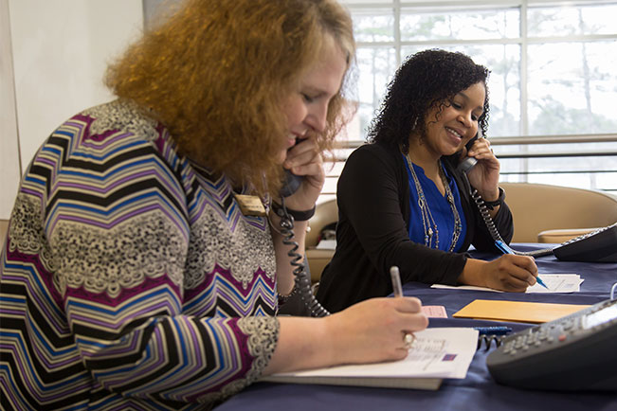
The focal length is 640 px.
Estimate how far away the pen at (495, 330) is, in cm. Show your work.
Edge pixels: (474, 328), (511, 328)
Actual span across the line of sight ≈ 6.4 cm
Apparent span = 511 − 474 = 37 px
Distance = focal length × actual span ÷ apparent span = 640 × 6.4 ÷ 37 = 110.7 cm
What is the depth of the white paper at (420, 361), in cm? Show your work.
Edge pixels: (272, 375), (466, 375)
Actual span across the line of sight ≈ 27.6 cm
Apparent span = 466 − 272 = 194 px
Distance = focal length × actual span ÷ apparent span = 640 × 27.6 ÷ 194 = 91.1 cm
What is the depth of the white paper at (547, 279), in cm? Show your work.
Edge pixels: (431, 286), (580, 286)
Actual span across the line of sight ≈ 37.4 cm
Apparent span = 580 − 431 = 149 px
Distance = focal length × actual span ÷ apparent span = 640 × 37.4 ÷ 149 = 160.6 cm
